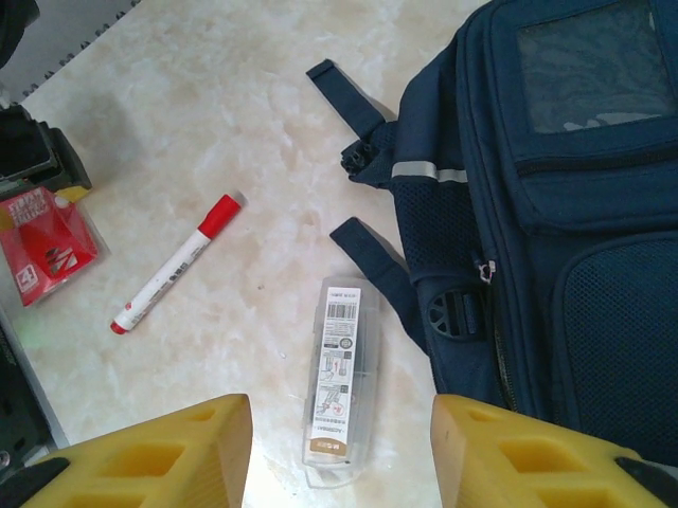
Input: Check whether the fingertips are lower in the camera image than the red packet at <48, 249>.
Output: yes
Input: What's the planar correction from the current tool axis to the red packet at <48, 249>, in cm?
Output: left: 26.5 cm, down: 8.4 cm
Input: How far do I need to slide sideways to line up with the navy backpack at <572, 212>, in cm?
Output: right: 12.7 cm
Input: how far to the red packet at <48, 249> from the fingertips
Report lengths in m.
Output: 0.392 m
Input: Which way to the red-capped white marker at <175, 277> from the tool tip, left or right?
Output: left
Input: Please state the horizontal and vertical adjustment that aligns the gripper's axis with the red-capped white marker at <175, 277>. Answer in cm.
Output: left: 13.7 cm, down: 9.4 cm
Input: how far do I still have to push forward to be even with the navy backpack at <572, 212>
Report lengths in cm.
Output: 14.4 cm
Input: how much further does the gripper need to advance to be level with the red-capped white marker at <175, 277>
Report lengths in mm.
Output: 239 mm
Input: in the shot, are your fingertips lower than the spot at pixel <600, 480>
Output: no
